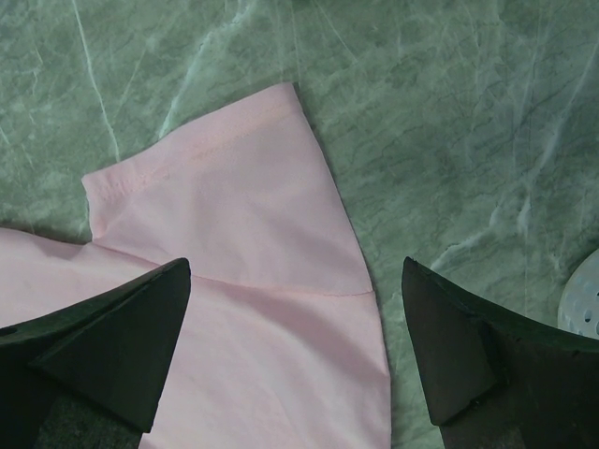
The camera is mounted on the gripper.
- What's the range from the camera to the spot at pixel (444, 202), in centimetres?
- Roughly 20.9 centimetres.
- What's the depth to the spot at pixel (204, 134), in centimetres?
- Roughly 19.9 centimetres.
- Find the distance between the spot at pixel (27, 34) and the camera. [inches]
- Roughly 8.5 inches.
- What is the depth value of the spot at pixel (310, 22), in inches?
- Roughly 7.6 inches.
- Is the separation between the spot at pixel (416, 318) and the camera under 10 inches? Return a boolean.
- True
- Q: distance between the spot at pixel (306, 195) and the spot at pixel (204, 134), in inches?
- Roughly 2.6 inches.
